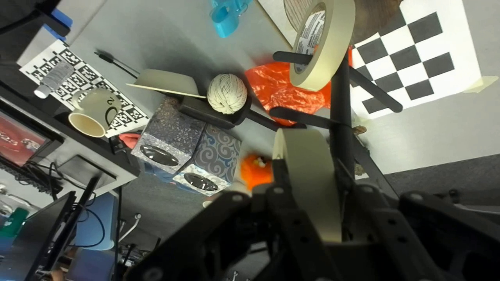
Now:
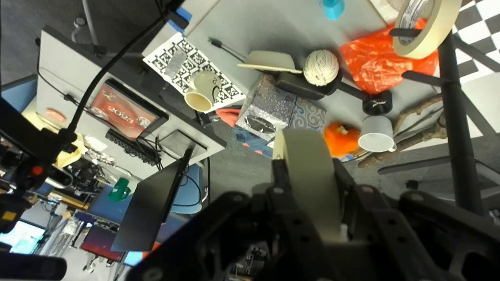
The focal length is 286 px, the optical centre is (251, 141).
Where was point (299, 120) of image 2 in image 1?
[208, 151]
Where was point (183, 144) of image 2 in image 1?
[86, 171]
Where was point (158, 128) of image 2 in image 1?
[52, 152]
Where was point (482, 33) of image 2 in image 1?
[387, 69]
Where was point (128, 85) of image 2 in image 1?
[7, 100]
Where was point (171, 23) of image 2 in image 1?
[47, 28]
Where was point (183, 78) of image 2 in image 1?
[74, 95]
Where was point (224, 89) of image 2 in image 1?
[125, 111]
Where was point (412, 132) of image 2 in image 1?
hidden
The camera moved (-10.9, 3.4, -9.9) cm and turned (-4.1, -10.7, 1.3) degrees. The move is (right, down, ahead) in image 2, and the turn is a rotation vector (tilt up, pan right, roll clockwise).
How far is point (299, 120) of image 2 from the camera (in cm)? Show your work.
In image 1: (208, 151)
Lens distortion: small
Corrected for the turn = (208, 151) rotated by (4.1, 10.7, -1.3) degrees = (262, 131)
Parallax in x = 262 - 299 = -37 px
Pixels from centre = 262 - 251 = 11 px
Depth = (focal length × move right - pixels from centre × move ahead) / parallax = (286 × (-10.9) - 11 × (-9.9)) / (-37) = (-3117.4 - (-108.9)) / (-37) = -3008.5 / (-37) = 81.3 cm
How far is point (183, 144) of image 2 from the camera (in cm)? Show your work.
In image 1: (86, 171)
Lens distortion: small
Corrected for the turn = (86, 171) rotated by (4.1, 10.7, -1.3) degrees = (152, 152)
Parallax in x = 152 - 183 = -31 px
Pixels from centre = 152 - 251 = -99 px
Depth = (focal length × move right - pixels from centre × move ahead) / parallax = (286 × (-10.9) - (-99) × (-9.9)) / (-31) = (-3117.4 - 980.1) / (-31) = -4097.5 / (-31) = 132.2 cm
